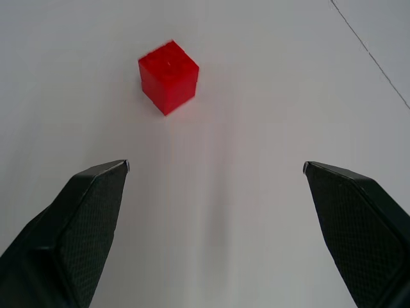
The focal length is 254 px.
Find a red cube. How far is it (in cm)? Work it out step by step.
Position in the image: (168, 75)
Edges: (152, 51), (186, 101)
Apparent size = sqrt((186 - 152)**2 + (101 - 51)**2) = 60 px
True size ~ 4.8 cm
Depth = focal length * true size / apparent size = 254 * 4.8 / 60 = 20.3 cm
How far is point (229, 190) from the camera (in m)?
0.210
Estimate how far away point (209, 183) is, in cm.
21.1
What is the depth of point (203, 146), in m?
0.224
